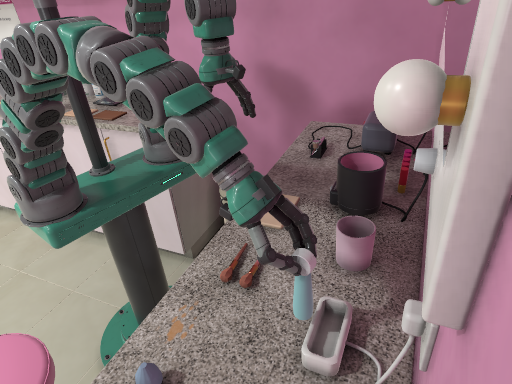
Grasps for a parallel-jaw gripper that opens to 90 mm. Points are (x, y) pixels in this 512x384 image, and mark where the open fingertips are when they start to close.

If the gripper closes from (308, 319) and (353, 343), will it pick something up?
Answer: Yes

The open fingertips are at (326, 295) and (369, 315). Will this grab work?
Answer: No

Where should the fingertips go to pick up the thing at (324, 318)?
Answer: [[305, 330], [352, 345]]

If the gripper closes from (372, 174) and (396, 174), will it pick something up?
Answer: No

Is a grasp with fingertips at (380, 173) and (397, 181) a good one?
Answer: No

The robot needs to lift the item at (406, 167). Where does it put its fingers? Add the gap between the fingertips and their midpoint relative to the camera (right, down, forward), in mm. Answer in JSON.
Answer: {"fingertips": [[396, 172], [412, 174]], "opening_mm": 42, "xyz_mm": [417, -51, 995]}

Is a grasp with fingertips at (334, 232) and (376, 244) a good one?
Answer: Yes

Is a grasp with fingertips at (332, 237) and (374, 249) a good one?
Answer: Yes

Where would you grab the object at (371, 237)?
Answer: [[333, 235], [377, 240]]

